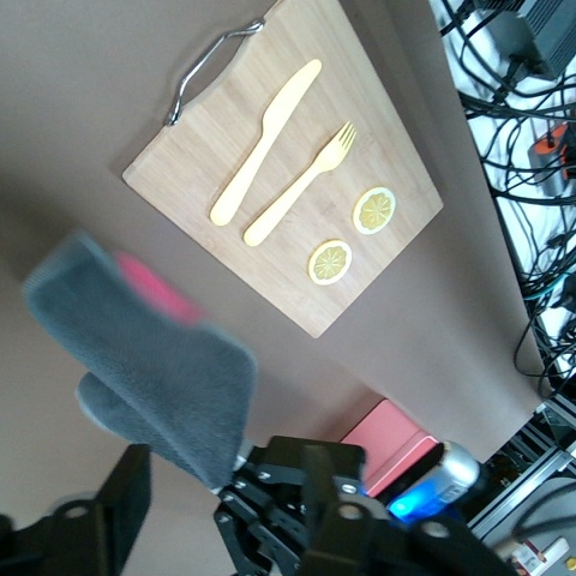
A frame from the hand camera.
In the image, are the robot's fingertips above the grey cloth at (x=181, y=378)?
no
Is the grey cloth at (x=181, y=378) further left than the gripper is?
yes
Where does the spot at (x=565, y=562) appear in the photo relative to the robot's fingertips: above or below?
below
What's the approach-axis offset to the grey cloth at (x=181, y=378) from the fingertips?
around 17.8 centimetres
